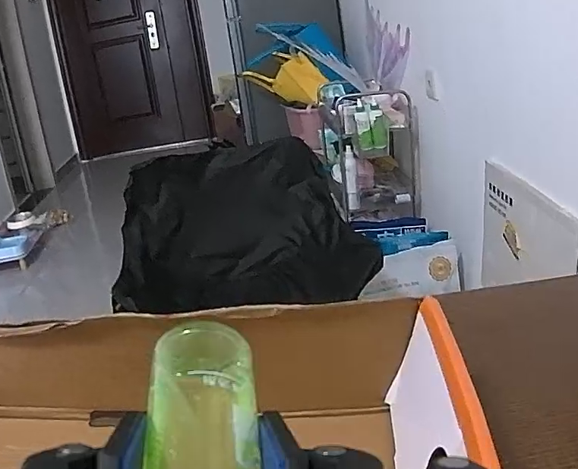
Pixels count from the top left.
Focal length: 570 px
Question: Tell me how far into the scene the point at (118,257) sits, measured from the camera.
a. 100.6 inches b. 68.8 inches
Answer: a

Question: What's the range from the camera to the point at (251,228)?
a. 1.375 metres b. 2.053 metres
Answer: a

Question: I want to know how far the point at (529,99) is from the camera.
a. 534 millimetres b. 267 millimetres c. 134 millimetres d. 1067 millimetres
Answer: d

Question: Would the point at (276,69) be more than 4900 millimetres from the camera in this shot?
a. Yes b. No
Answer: b

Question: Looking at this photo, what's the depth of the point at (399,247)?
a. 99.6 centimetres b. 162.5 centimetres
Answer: b

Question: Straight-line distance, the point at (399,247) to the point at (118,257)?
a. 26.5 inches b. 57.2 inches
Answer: b

